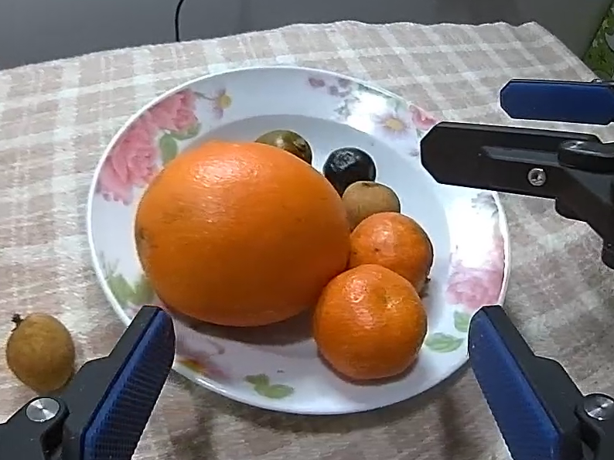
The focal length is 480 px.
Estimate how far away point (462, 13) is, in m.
0.61
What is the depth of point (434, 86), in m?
0.33
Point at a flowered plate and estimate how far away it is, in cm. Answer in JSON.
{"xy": [273, 369], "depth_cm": 15.0}
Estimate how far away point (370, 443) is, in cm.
15.6
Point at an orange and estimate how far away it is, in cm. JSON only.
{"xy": [238, 229], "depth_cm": 13.7}
